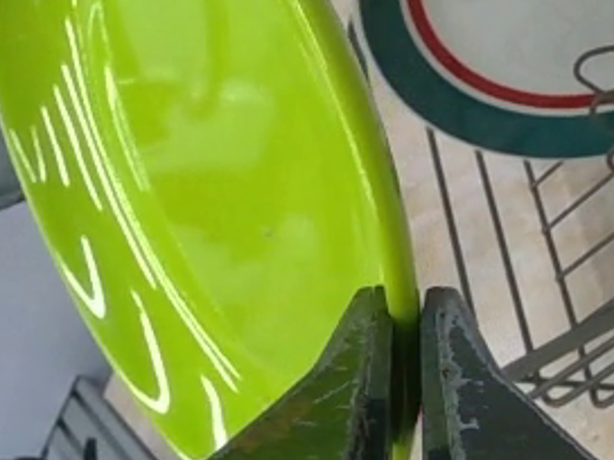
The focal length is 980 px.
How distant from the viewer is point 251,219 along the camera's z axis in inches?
8.01

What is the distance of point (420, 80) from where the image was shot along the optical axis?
404 millimetres

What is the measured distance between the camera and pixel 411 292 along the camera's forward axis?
138 mm

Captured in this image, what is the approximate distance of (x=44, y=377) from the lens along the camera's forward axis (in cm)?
93.9

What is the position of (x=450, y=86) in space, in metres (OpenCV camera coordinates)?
(0.062, -0.061, 0.409)

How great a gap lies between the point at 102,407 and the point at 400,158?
0.40 metres

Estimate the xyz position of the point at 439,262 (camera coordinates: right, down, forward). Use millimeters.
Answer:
(78, 19, 565)

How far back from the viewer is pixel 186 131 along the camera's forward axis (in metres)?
0.21

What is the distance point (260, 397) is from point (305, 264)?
0.04 metres

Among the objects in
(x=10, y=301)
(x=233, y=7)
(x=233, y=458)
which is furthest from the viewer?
(x=10, y=301)

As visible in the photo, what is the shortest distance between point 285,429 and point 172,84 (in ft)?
0.42

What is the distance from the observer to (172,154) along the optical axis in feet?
0.71

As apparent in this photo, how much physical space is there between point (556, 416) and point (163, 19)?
316mm

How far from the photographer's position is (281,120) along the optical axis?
0.18 meters

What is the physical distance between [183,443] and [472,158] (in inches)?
14.84

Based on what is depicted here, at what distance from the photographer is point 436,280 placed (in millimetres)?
561

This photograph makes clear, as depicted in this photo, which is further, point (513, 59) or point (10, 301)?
point (10, 301)

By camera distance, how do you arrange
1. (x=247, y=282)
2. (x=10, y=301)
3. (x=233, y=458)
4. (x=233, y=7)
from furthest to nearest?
(x=10, y=301) > (x=247, y=282) > (x=233, y=7) > (x=233, y=458)

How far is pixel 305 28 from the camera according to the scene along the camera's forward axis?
0.13 m

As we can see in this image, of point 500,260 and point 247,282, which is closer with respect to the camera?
point 247,282

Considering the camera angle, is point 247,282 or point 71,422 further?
point 71,422

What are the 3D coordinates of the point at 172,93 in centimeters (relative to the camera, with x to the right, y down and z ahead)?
(-2.7, -2.9, 20.9)

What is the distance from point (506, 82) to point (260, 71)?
0.811 ft
